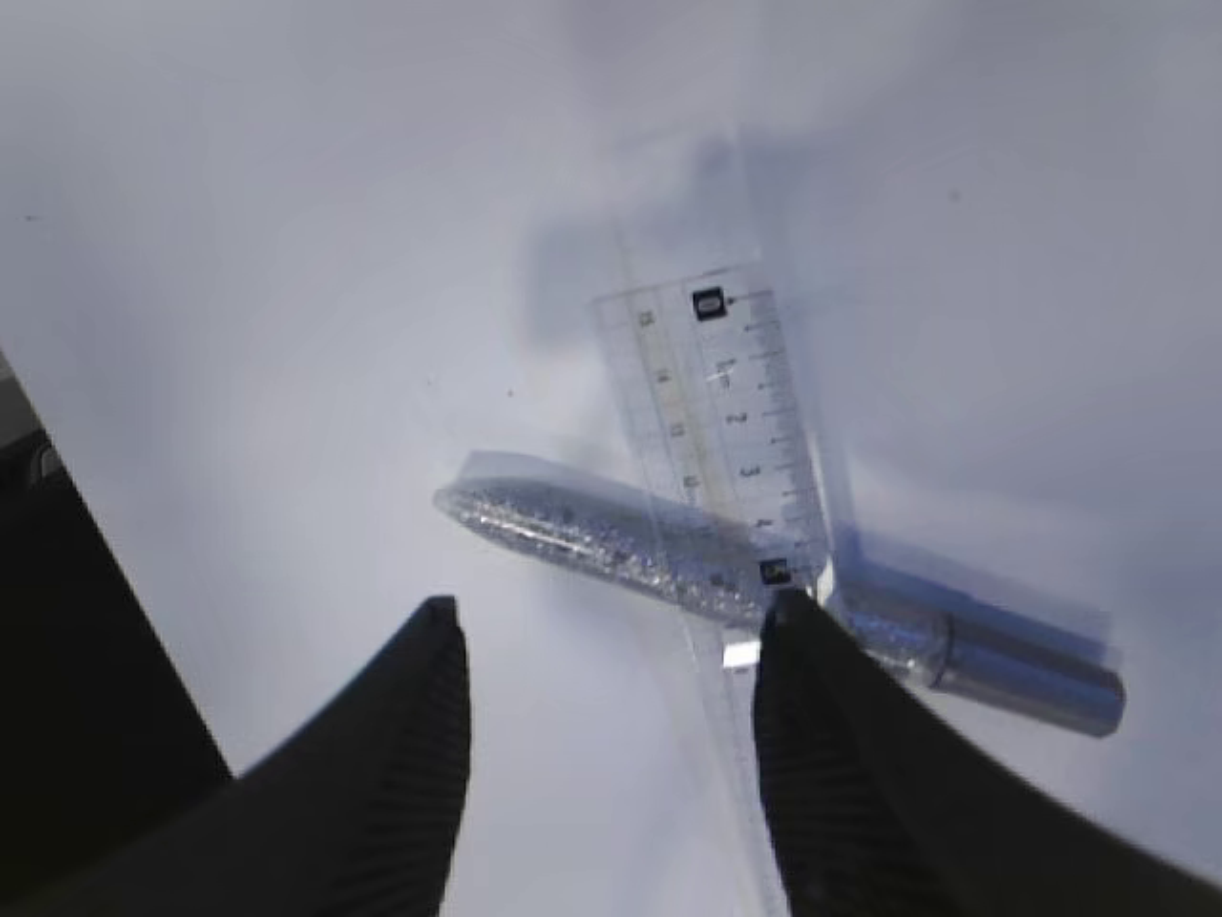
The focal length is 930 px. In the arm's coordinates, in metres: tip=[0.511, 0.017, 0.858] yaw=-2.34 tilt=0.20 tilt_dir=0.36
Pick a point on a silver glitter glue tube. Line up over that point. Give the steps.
Silver glitter glue tube: pixel (631, 539)
Spot straight below the gripper: (660, 445)
Gap right in the image ~ -0.005 m
Gap up in the image ~ -0.019 m
Image right, in the arm's axes = (cos(yaw), sin(yaw)) = (cos(-2.34), sin(-2.34)) = (-0.696, -0.718)
Image up, in the arm's axes = (-sin(yaw), cos(yaw)) = (0.718, -0.696)
Move = gap right * image right + gap up * image up = -0.005 * (-0.696, -0.718) + (-0.019) * (0.718, -0.696) = (-0.010, 0.017) m
New position = tip + move = (0.511, 0.017) + (-0.010, 0.017) = (0.501, 0.034) m
Distance to move = sqrt((-0.010)**2 + 0.017**2) = 0.01972 m
Lined up before the move (within 0.02 m)? 0.01972 < 0.02, so yes
